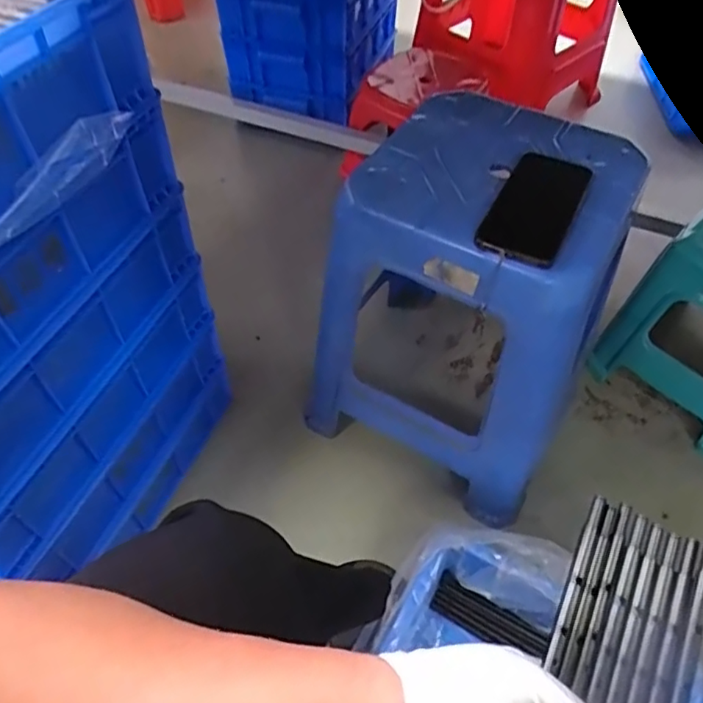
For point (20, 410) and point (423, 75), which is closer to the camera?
point (20, 410)

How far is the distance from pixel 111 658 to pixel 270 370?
2.649 feet

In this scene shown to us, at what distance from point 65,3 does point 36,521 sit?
0.455 m

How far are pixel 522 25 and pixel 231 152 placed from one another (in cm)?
64.5

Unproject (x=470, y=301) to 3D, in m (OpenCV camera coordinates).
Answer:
(0.118, -0.050, 0.570)

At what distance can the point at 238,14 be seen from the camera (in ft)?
3.417

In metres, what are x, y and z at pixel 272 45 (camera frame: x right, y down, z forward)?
(-0.152, -0.586, 1.098)

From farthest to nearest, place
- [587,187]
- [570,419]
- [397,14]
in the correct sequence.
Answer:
[397,14] > [570,419] > [587,187]

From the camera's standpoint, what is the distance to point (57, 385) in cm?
52.9

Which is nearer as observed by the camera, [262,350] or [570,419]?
[570,419]

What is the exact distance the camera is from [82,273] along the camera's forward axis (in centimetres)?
51.4

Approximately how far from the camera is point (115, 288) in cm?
55.2

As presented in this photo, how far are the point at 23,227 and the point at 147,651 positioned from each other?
33.1 cm

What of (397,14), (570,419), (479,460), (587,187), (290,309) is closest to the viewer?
(587,187)

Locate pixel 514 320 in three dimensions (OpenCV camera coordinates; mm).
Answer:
(159, -30, 558)

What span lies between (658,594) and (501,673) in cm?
9.5

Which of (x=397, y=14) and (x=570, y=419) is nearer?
(x=570, y=419)

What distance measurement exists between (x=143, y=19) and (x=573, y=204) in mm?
1380

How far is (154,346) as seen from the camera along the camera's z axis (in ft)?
2.145

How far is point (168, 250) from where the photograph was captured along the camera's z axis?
0.611 metres

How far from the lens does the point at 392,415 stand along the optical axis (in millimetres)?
804

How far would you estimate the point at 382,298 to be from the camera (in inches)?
39.56

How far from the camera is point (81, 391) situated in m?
0.561
